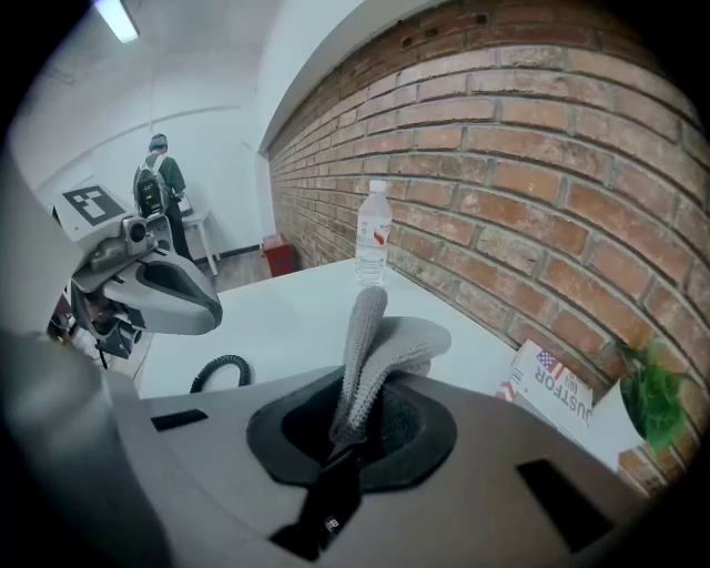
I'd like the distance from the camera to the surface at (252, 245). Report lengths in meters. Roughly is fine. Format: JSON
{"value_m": 2.36}
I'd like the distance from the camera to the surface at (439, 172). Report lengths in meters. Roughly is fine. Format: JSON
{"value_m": 0.28}
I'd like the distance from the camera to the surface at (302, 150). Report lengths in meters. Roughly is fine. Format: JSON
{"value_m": 0.81}
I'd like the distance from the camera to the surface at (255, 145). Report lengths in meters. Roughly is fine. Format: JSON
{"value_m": 1.59}
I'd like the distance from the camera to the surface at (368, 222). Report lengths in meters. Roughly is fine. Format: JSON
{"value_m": 0.31}
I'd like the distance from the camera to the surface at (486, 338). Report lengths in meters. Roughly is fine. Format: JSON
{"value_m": 0.27}
